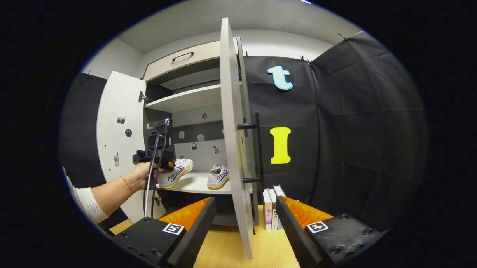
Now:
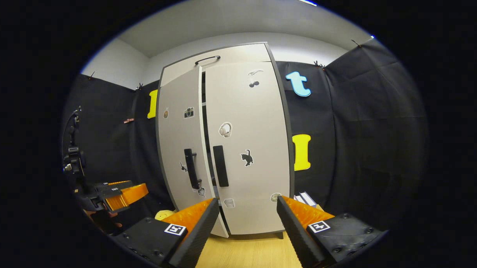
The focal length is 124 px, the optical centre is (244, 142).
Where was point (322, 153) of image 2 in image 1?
[303, 147]
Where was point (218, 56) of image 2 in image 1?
[192, 53]
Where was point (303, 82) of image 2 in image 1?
[286, 76]
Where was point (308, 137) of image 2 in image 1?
[288, 130]
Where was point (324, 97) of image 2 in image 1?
[307, 91]
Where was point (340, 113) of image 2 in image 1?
[324, 107]
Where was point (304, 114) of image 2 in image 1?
[284, 107]
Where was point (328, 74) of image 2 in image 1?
[313, 68]
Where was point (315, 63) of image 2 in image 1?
[301, 58]
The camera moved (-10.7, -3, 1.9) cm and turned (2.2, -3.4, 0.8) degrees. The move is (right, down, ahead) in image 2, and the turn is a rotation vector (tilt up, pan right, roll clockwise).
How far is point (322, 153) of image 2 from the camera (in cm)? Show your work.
Same point in image 1: (303, 147)
Lens distortion: too large to triangulate
Estimated depth ≈ 90.2 cm
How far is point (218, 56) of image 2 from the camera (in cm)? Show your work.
Same point in image 1: (192, 53)
Lens distortion: too large to triangulate
Estimated depth ≈ 39.9 cm
